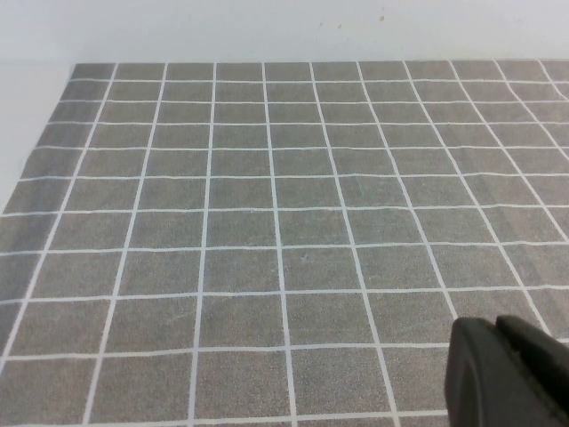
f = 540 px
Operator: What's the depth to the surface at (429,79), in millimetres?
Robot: approx. 545 mm
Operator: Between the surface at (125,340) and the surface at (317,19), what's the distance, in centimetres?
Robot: approx. 38.5 cm
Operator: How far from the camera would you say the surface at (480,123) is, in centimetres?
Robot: approx. 48.3 cm
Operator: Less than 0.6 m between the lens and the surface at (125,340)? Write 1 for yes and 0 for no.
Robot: 1
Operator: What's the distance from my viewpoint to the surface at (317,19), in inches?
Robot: approx. 21.3 in
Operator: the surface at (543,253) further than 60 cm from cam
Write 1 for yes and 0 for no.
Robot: 0
